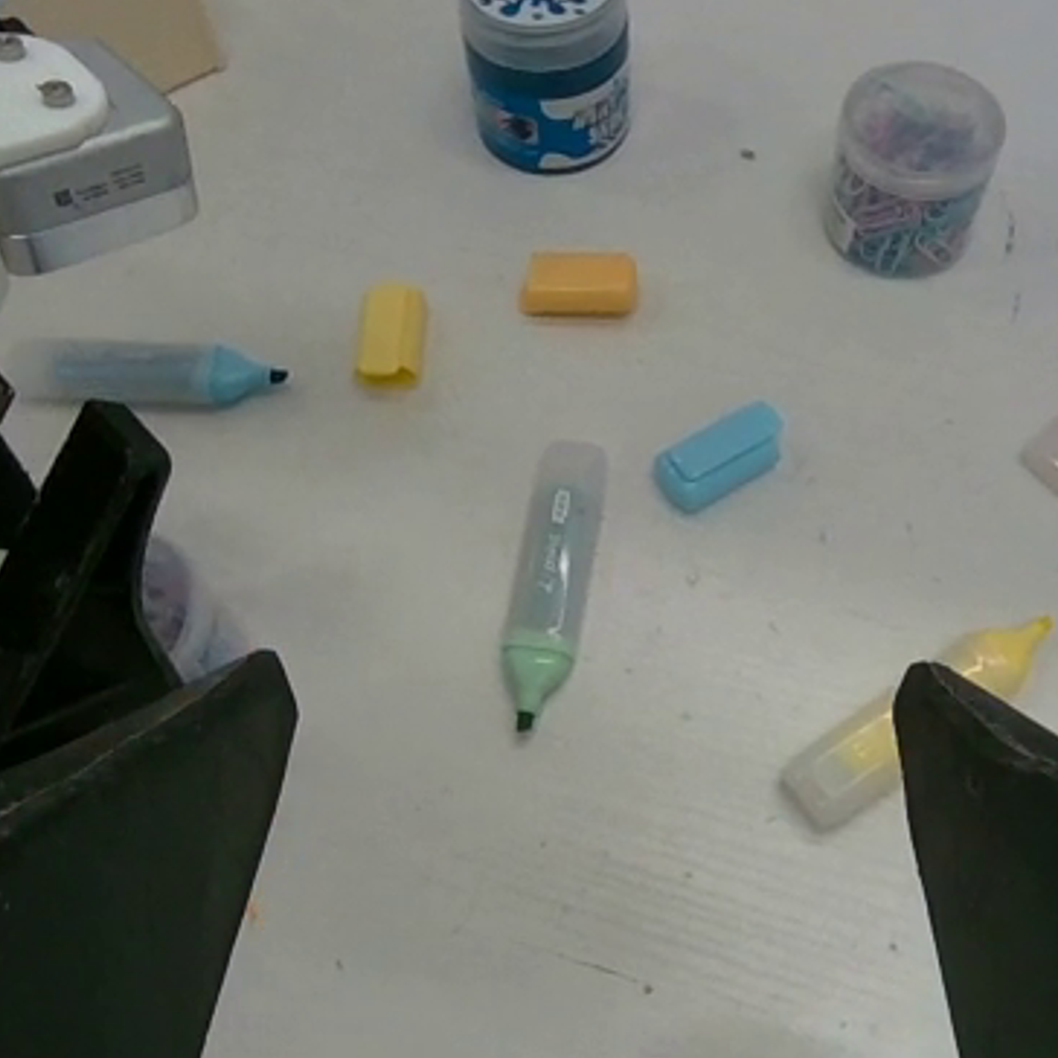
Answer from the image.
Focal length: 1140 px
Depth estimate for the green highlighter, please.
I'd estimate 15.3 inches.
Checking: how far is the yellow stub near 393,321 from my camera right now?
16.4 inches from the camera.
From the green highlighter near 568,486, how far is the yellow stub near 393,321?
Around 3.7 inches.
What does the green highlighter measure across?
It's about 1.0 inches across.
